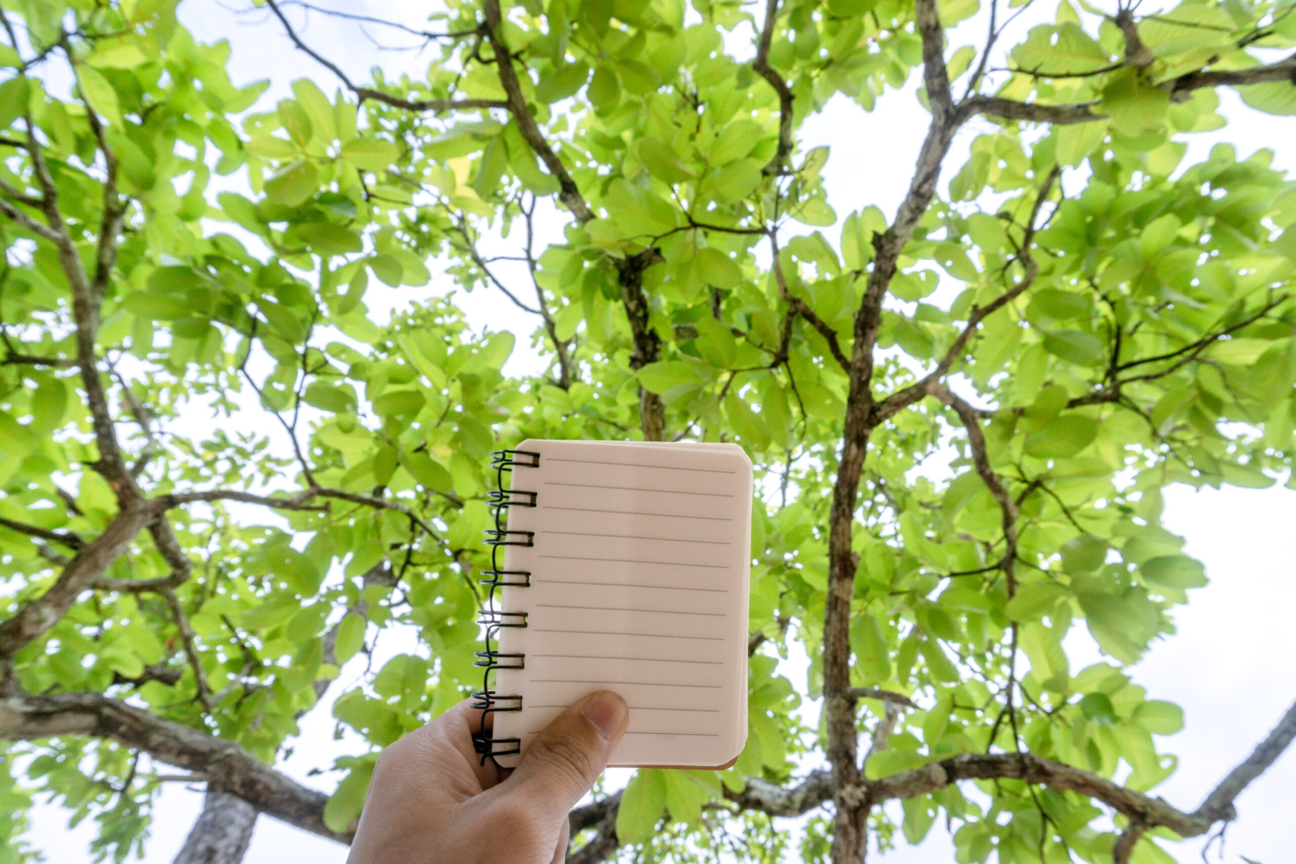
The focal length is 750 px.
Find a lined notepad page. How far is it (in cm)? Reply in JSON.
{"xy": [633, 596], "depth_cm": 24.1}
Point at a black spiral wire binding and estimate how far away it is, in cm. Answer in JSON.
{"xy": [494, 613], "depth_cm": 22.5}
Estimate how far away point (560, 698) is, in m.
0.233
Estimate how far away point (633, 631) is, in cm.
24.0
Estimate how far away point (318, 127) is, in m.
0.351
